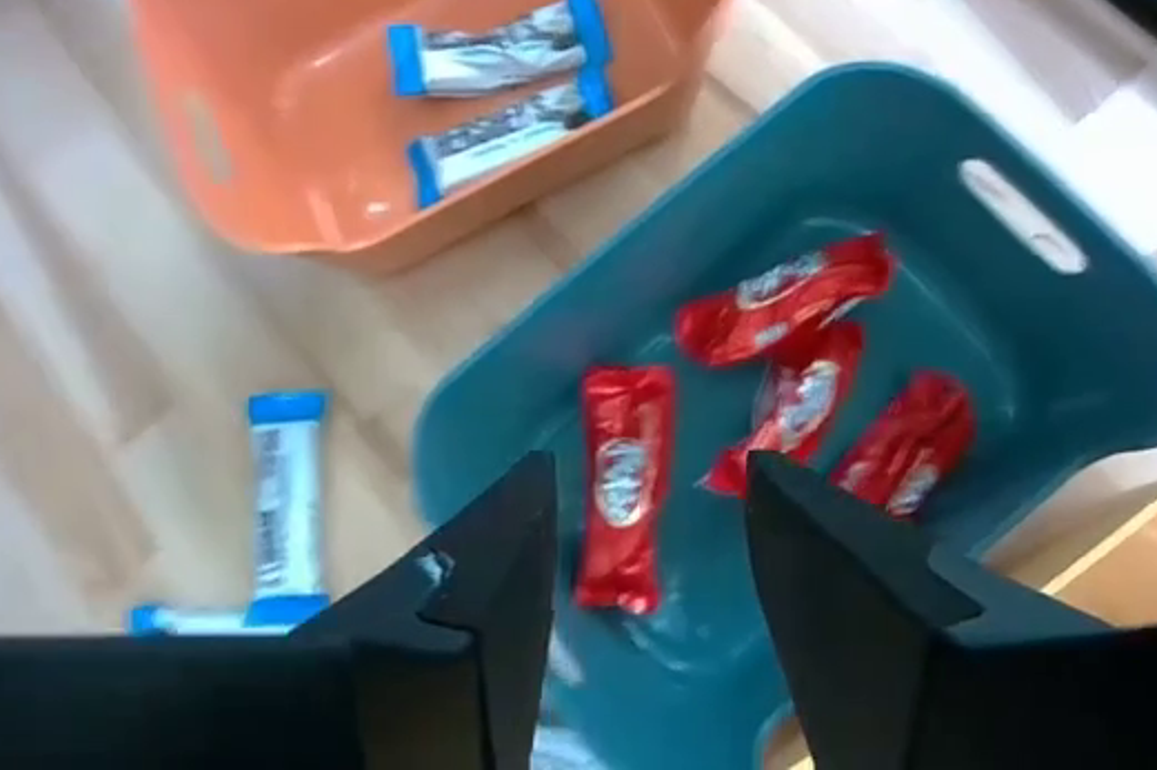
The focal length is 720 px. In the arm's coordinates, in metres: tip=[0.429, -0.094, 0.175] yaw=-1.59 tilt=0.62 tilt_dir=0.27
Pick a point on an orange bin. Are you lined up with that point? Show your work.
Orange bin: pixel (249, 152)
Going straight down, the gripper lands at: (721, 517)
Offset right in the picture ~ -0.184 m
Offset up in the picture ~ 0.146 m
Picture right, in the arm's axes = (cos(yaw), sin(yaw)) = (cos(-1.59), sin(-1.59)) = (-0.019, -1.000)
Picture up, in the arm's axes = (-sin(yaw), cos(yaw)) = (1.000, -0.019)
Move = offset right * picture right + offset up * picture up = -0.184 * (-0.019, -1.000) + 0.146 * (1.000, -0.019) = (0.149, 0.181) m
New position = tip + move = (0.429, -0.094) + (0.149, 0.181) = (0.578, 0.087) m
Length of the move = sqrt(0.149**2 + 0.181**2) = 0.234 m
Lined up (within 0.02 m)? 0.234 >= 0.02, so no
